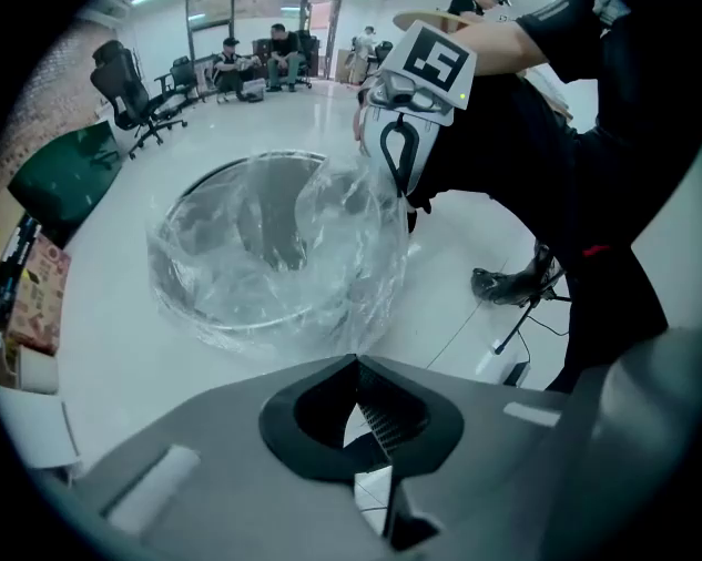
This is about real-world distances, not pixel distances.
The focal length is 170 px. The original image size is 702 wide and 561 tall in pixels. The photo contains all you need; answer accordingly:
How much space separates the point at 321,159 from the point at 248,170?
0.347 feet

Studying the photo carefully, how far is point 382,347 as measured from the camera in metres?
0.400

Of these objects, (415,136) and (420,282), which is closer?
(415,136)

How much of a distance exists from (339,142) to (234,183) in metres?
0.956

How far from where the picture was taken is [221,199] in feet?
0.609

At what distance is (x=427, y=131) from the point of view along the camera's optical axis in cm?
14.6

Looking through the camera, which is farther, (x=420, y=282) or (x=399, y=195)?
(x=420, y=282)

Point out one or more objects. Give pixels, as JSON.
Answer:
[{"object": "trash bag", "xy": [273, 252]}]

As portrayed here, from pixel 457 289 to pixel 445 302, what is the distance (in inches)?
3.08

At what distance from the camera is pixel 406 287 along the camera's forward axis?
48.5 cm

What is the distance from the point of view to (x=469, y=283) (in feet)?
1.744

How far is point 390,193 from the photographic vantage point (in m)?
0.199

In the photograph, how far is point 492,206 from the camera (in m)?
0.847

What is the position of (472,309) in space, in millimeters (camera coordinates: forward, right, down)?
(486, 410, 102)

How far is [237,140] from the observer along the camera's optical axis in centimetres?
74.2

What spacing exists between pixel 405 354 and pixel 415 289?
0.191m

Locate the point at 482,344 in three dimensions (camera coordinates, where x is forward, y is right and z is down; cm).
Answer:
(43.7, 42.2, 20.9)
